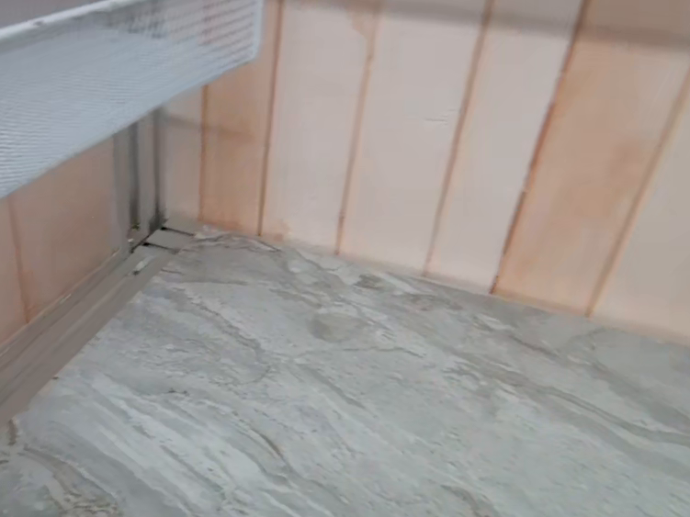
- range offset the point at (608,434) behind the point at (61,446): 0.077 meters
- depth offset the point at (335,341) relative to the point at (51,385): 0.074 meters
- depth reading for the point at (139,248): 0.464 meters
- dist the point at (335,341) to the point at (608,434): 0.150 meters
